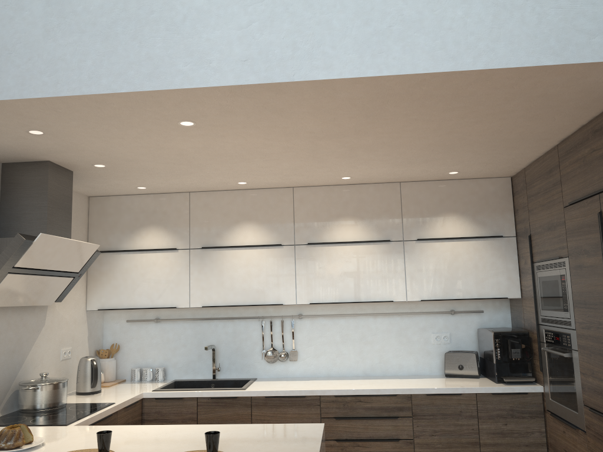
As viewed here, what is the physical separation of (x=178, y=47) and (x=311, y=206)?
2.15m

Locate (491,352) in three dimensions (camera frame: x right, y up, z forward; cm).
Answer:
(140, -93, 384)

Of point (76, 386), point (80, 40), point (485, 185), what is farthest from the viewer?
point (485, 185)

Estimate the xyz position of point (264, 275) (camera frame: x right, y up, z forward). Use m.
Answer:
(-0.29, -0.40, 4.17)

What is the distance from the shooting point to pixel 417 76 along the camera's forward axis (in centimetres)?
216

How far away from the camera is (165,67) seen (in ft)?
7.31

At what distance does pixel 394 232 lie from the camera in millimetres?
4122

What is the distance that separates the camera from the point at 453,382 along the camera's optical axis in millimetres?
3859

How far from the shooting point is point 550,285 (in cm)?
423

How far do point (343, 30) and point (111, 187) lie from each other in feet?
8.38

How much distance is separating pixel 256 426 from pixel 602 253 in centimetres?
199

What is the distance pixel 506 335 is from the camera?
3808 millimetres

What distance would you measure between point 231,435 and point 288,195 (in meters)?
2.12

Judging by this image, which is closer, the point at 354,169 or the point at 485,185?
the point at 354,169

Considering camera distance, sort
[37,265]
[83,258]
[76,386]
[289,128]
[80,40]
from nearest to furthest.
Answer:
1. [80,40]
2. [289,128]
3. [37,265]
4. [83,258]
5. [76,386]

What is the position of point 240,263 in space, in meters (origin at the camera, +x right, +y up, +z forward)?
(-0.49, -0.30, 4.19)

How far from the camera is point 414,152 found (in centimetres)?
332

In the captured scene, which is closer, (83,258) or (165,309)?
(83,258)

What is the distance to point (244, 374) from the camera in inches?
173

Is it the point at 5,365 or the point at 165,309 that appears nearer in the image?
the point at 5,365

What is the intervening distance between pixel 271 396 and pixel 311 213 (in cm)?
143

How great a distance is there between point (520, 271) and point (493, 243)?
283 millimetres

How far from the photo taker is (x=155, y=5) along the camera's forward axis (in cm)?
227
